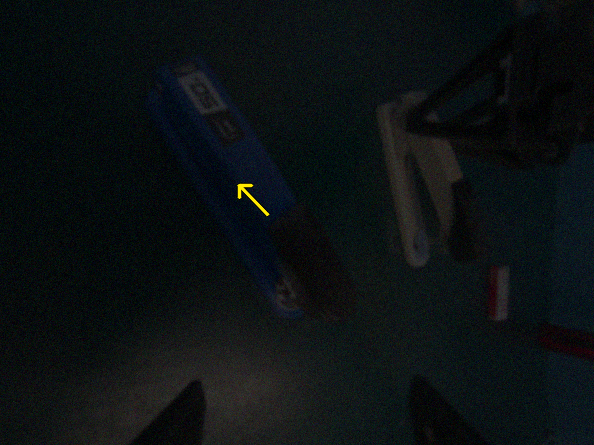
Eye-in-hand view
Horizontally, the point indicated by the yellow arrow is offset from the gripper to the left.
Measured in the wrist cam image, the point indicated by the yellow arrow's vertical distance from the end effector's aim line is 6 cm up.
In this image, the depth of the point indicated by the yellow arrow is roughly 12 cm.
